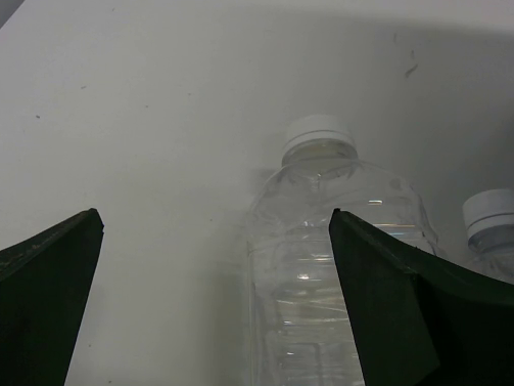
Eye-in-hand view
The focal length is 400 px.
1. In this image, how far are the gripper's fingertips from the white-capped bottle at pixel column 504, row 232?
5.6 inches.
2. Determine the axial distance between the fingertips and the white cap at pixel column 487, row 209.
1.2 inches.
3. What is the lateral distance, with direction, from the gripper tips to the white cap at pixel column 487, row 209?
Right by 5.3 inches.
